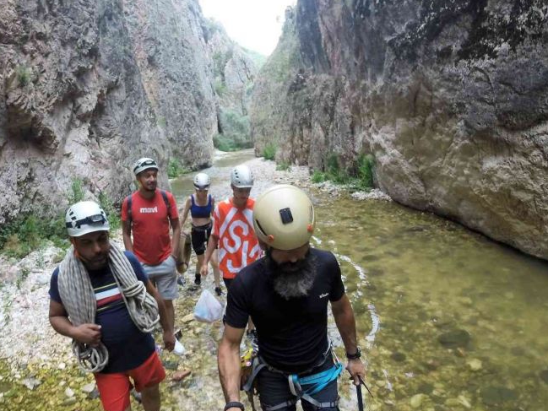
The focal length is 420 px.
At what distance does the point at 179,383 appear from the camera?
4.22 m

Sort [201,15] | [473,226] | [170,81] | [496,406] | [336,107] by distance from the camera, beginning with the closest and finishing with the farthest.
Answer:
[496,406] < [473,226] < [336,107] < [170,81] < [201,15]

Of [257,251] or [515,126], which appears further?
[515,126]

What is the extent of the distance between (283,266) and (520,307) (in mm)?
4605

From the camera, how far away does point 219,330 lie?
208 inches

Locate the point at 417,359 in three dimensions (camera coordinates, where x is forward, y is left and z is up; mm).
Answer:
(4647, -1515, -1638)

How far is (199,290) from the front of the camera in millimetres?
6583

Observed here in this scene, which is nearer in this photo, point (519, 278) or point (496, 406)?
point (496, 406)

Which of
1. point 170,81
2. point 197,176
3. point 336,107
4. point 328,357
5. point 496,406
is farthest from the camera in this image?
point 170,81

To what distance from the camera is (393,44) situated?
10.7 meters

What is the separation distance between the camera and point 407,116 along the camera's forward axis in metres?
10.5

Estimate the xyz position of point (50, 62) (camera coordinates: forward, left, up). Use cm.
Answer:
(919, 513, 327)

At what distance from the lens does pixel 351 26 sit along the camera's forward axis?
13111 mm

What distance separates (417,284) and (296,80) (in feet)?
54.8

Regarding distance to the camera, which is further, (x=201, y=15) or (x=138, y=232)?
(x=201, y=15)

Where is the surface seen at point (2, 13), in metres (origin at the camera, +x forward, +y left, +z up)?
(7.88, 5.38, 3.83)

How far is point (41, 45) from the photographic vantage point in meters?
8.97

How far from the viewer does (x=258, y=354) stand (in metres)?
2.48

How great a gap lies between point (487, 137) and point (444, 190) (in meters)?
1.69

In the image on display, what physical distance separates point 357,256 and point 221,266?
4001mm

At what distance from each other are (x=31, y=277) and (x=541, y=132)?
320 inches

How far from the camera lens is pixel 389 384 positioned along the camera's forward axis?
4.22m

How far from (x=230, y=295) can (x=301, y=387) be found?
0.66 metres
